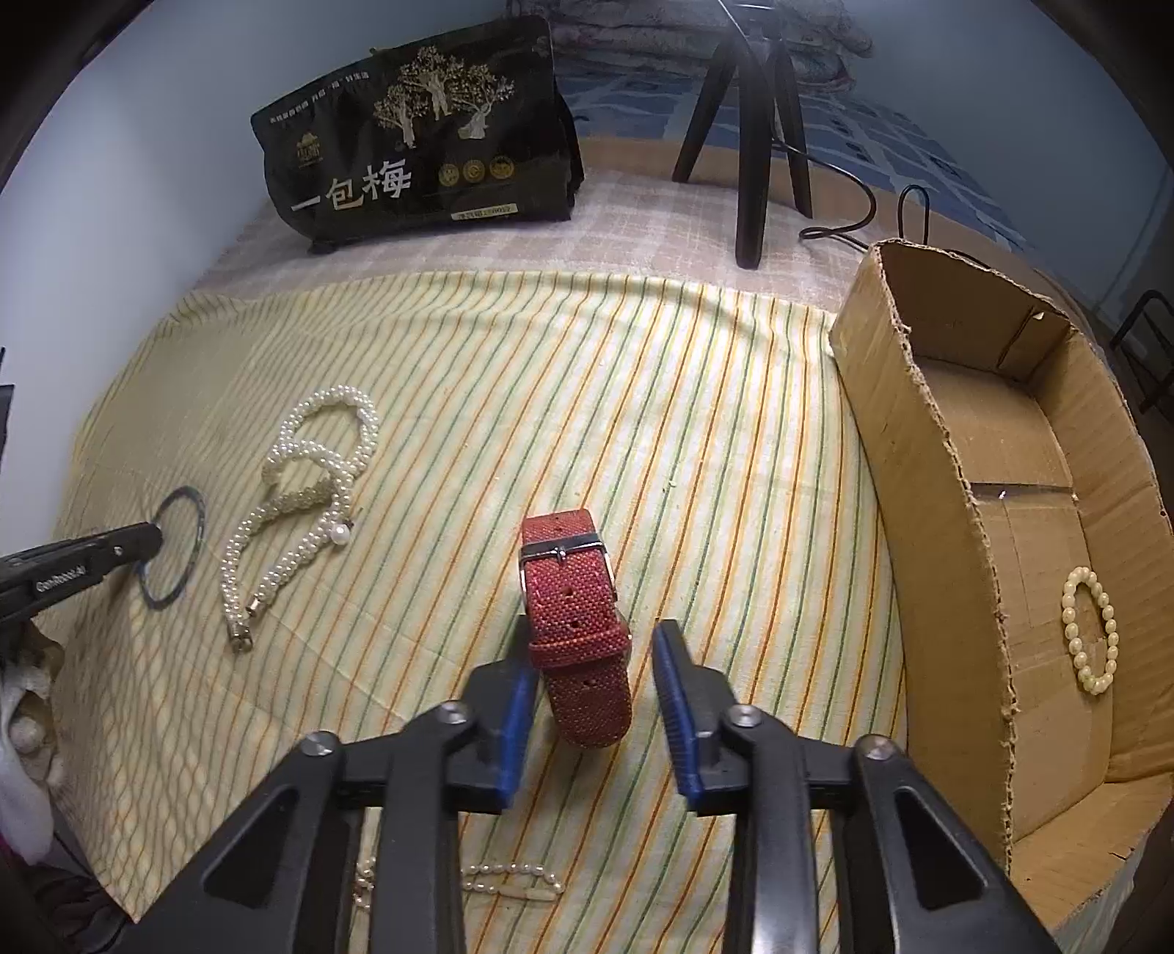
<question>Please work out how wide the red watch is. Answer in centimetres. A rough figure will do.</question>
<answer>2 cm.</answer>
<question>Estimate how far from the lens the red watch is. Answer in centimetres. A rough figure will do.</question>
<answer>9 cm.</answer>
